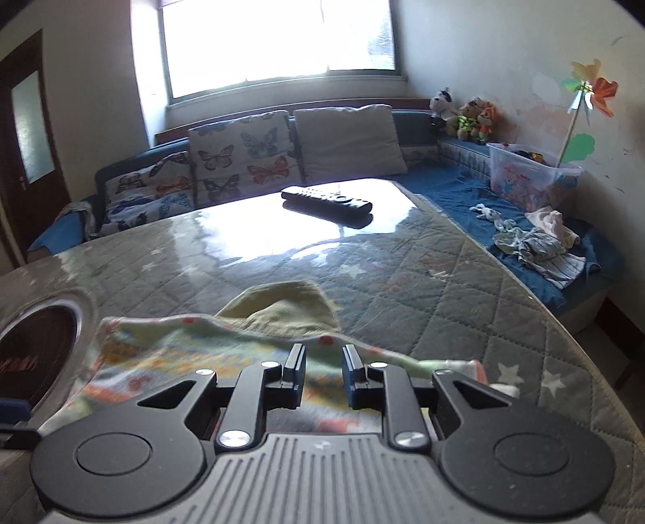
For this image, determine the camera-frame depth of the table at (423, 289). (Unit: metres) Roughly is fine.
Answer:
That's 0.26 m.
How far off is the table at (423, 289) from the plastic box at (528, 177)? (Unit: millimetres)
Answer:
Best guess: 1139 mm.
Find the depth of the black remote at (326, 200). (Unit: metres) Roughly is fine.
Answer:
Approximately 0.43 m.
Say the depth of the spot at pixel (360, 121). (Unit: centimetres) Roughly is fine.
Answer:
Approximately 156 cm.
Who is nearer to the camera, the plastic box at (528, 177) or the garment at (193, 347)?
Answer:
Should be the garment.
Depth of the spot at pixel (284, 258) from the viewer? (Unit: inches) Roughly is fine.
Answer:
Roughly 13 in.
